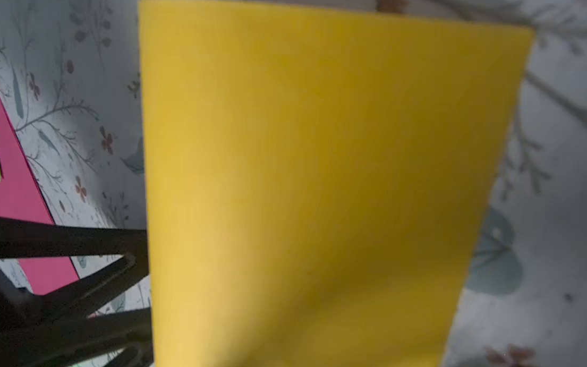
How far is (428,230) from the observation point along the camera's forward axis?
0.237ft

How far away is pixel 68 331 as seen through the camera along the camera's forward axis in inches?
4.57

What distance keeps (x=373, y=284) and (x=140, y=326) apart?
0.091 metres

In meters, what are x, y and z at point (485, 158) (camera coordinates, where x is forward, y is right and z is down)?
(0.066, 0.037, -0.004)

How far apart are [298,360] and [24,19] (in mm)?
222

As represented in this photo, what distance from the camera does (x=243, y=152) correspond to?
0.076 metres

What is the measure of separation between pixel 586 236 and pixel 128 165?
16.5cm

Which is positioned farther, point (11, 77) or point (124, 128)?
point (11, 77)

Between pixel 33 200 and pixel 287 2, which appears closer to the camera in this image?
pixel 287 2

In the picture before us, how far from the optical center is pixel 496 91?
6.3 cm

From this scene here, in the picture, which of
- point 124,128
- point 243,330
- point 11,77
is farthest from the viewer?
point 11,77

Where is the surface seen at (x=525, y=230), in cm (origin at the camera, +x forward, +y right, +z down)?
(6.5, 4.4, 0.8)

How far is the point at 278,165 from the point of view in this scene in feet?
0.247

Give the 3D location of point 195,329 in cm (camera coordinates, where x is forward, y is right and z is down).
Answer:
(9.1, -2.5, 3.5)

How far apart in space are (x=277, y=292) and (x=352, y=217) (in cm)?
2.5

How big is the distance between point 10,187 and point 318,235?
1.085 ft

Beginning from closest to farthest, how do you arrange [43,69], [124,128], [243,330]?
1. [243,330]
2. [124,128]
3. [43,69]

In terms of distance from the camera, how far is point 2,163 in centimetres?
30.7

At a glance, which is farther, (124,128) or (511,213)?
(124,128)

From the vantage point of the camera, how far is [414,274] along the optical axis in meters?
0.076

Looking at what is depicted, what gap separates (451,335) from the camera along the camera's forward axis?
79 mm

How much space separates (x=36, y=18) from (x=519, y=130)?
22.4 centimetres

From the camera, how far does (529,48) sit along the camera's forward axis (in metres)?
0.059
